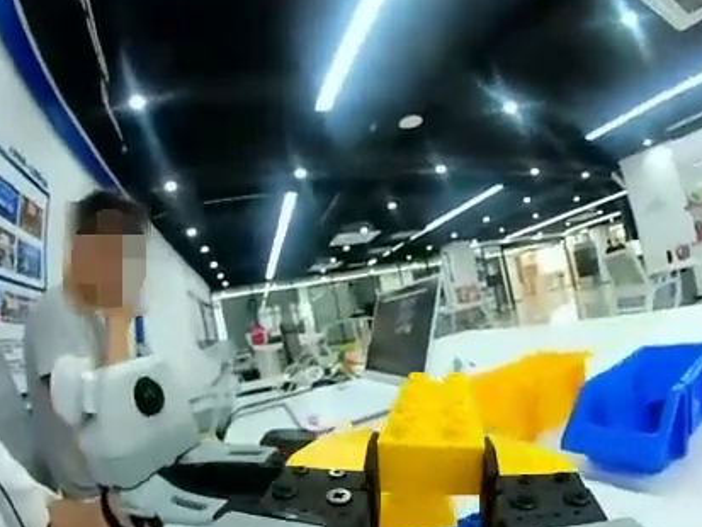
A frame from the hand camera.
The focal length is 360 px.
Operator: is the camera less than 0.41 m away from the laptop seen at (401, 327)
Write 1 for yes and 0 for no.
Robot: 0
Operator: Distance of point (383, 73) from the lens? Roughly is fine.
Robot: 2.6 m
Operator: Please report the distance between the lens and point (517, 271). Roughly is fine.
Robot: 4.5 m
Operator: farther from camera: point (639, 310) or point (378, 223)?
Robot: point (378, 223)
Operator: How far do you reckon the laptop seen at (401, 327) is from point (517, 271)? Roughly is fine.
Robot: 4.2 m
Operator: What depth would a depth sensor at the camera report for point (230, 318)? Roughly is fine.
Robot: 6.3 m
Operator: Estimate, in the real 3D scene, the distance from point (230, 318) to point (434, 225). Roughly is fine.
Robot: 4.0 m
